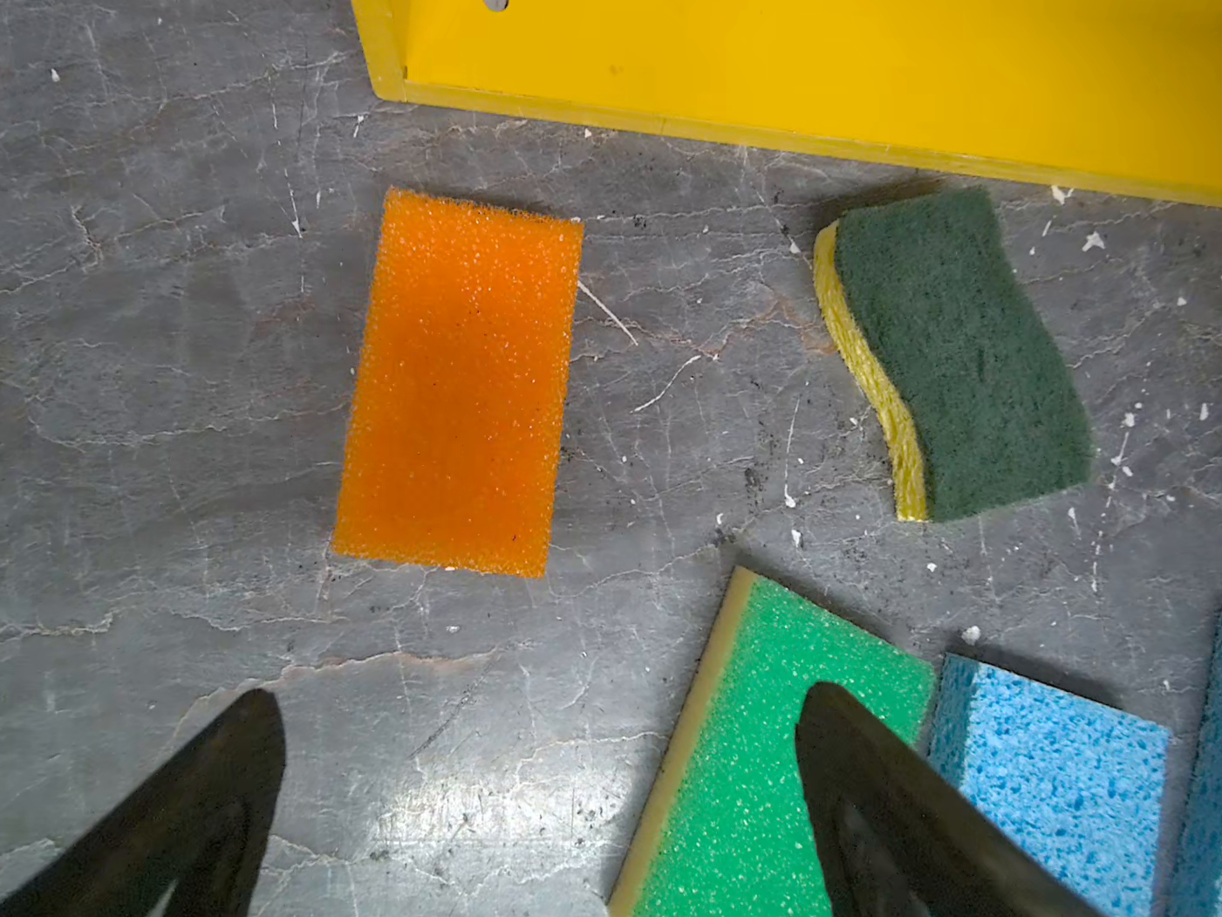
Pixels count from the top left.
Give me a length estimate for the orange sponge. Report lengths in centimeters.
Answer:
11.3 centimetres.
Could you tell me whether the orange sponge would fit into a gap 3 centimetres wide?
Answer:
No.
